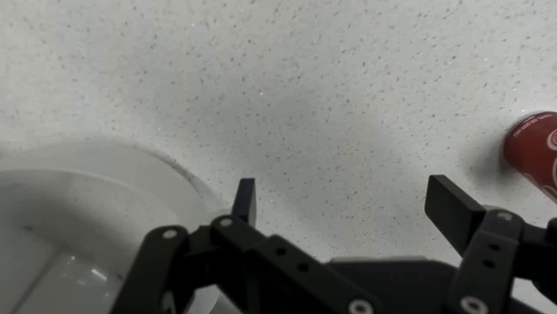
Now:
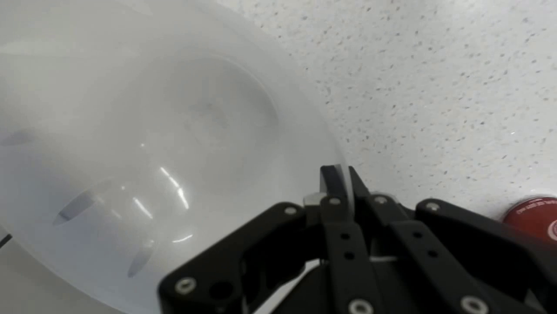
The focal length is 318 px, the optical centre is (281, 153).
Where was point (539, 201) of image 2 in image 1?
[533, 119]
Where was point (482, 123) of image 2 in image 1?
[453, 57]
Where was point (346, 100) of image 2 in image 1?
[317, 70]
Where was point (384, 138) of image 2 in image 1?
[364, 98]
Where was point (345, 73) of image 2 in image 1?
[308, 45]
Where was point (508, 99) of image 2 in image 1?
[472, 27]
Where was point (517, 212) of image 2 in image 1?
[514, 135]
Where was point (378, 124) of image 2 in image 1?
[354, 85]
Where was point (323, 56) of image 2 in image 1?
[282, 35]
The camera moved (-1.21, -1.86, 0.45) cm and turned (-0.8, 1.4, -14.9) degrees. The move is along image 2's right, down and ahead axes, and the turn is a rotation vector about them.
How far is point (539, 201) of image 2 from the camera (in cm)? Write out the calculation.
Same point in image 1: (533, 119)
Lens distortion: small
Without the rotation = (533, 119) rotated by (0.8, -1.4, 14.9) degrees = (522, 179)
Parallax in y = 179 - 201 = -22 px
Pixels from centre = 179 - 153 = 26 px
Depth = (focal length · move down - pixels from centre · move ahead) / parallax = (318 · (-1.86) - 26 · 0.45) / (-22) = (-591.48 - 11.7) / (-22) = -603.18 / (-22) = 27.4 cm
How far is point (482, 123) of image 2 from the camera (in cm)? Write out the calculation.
Same point in image 1: (453, 57)
Lens distortion: small
Without the rotation = (453, 57) rotated by (0.8, -1.4, 14.9) degrees = (463, 100)
Parallax in y = 100 - 123 = -23 px
Pixels from centre = 100 - 153 = -53 px
Depth = (focal length · move down - pixels from centre · move ahead) / parallax = (318 · (-1.86) - (-53) · 0.45) / (-23) = (-591.48 - (-23.85)) / (-23) = -567.63 / (-23) = 24.7 cm
